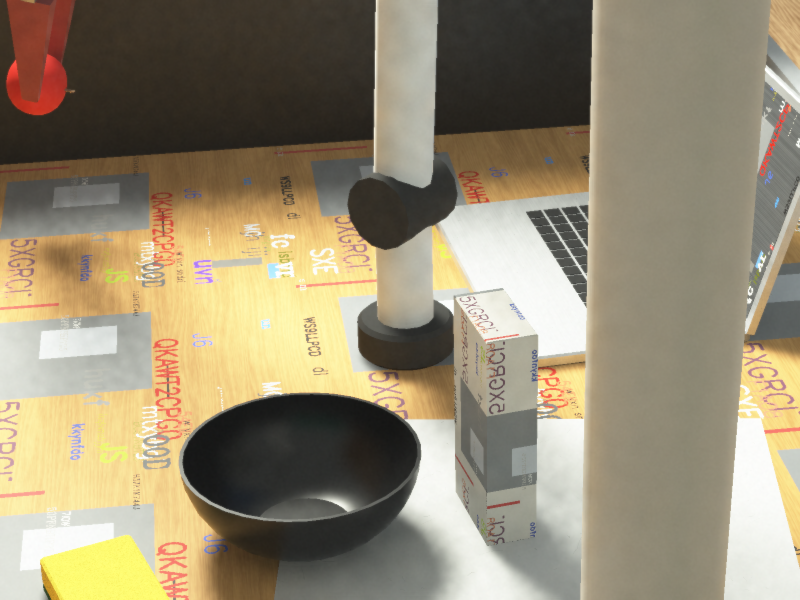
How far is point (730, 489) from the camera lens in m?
1.029

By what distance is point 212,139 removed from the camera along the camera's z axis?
219.3cm

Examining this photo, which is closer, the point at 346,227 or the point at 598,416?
the point at 598,416

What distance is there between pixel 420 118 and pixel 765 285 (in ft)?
1.169

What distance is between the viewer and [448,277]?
1904mm

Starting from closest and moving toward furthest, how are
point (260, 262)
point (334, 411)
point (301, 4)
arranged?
point (334, 411), point (260, 262), point (301, 4)

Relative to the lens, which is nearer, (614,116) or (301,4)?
(614,116)

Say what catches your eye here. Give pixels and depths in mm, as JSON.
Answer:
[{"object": "bowl", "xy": [300, 473], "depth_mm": 1568}]

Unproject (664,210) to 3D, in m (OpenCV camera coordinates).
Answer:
(0.123, -0.042, 0.904)

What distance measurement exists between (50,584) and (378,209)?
45.1 cm

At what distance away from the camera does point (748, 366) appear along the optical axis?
1735mm

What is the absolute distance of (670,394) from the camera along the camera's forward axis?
3.167ft

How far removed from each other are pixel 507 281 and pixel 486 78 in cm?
40.6

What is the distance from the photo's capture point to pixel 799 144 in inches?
67.96

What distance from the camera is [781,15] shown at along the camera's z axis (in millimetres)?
5292

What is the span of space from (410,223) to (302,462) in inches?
9.28

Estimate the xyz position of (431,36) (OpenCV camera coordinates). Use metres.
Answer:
(0.026, -0.219, 1.619)

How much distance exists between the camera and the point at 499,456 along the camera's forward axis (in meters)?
1.460
